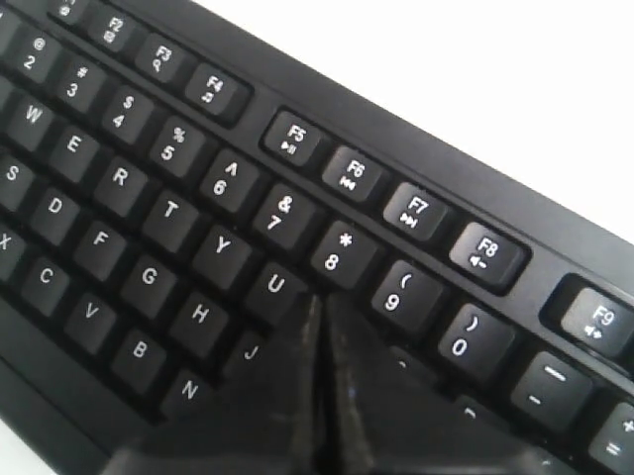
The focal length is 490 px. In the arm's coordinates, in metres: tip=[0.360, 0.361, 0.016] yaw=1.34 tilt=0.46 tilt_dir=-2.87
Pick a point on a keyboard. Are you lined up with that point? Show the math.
Keyboard: pixel (194, 182)
Going straight down, the gripper lands at: (329, 347)
Error right in the image ≈ -0.041 m
Error up in the image ≈ 0.044 m
Image right, in the arm's axes = (cos(yaw), sin(yaw)) = (cos(1.34), sin(1.34)) = (0.229, 0.973)
Image up, in the arm's axes = (-sin(yaw), cos(yaw)) = (-0.973, 0.229)
Move = error right * image right + error up * image up = -0.041 * (0.229, 0.973) + 0.044 * (-0.973, 0.229) = (-0.052, -0.030) m
New position = tip + move = (0.360, 0.361) + (-0.052, -0.030) = (0.308, 0.331) m
Distance to move = sqrt((-0.052)^2 + (-0.030)^2) = 0.060 m
Lined up (within 0.02 m)? 0.060 >= 0.02, so no
